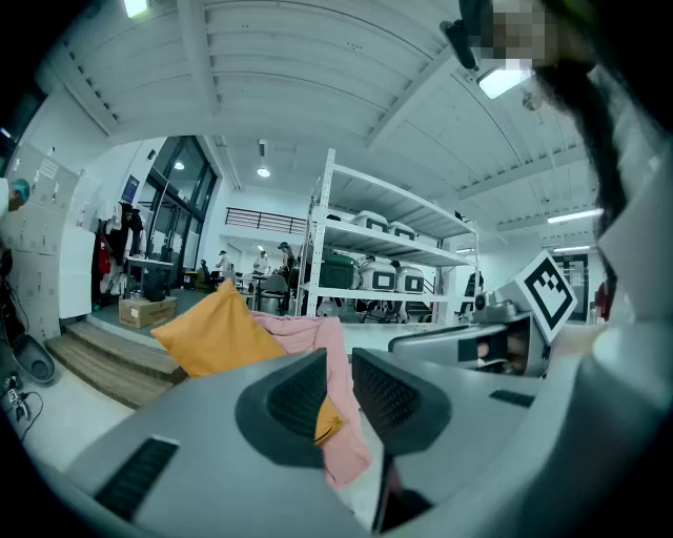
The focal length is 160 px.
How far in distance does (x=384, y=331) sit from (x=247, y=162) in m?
5.975

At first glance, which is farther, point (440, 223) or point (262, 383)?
point (440, 223)

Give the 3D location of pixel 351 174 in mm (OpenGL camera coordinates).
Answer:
(108, 661, -987)

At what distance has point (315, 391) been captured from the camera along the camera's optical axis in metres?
0.090

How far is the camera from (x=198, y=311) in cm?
47.2

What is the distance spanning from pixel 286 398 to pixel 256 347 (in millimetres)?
661

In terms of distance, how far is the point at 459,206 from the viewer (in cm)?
248.0

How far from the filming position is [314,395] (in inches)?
3.49

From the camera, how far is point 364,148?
5.743 ft

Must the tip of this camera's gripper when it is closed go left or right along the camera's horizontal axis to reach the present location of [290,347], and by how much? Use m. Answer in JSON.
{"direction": "left", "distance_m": 0.241}

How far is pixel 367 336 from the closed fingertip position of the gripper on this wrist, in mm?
1294

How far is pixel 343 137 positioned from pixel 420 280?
187.6 cm

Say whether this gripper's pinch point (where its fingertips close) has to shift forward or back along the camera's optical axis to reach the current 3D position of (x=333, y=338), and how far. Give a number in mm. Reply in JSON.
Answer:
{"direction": "forward", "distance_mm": 671}

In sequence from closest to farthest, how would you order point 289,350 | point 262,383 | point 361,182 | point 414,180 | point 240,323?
point 262,383 < point 240,323 < point 289,350 < point 361,182 < point 414,180

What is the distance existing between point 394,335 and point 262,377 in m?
1.483

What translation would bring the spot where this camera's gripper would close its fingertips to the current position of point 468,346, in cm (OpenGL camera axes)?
(10.1, -0.9, 0.9)

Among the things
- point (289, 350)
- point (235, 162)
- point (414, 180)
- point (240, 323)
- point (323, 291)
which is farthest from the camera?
point (235, 162)

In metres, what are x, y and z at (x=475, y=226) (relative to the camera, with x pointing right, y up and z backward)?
(1.749, 0.559, -1.566)

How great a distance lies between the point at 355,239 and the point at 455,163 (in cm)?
198.8

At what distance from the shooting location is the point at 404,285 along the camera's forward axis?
1337 millimetres

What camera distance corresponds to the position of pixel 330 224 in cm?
92.9

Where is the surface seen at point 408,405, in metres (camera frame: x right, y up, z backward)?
(0.034, -0.062, -0.057)

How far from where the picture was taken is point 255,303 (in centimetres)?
247.8

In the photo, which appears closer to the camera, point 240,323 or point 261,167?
point 240,323

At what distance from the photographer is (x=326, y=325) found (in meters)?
0.846

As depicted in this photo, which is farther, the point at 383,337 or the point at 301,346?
the point at 383,337

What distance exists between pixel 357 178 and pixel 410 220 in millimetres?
920
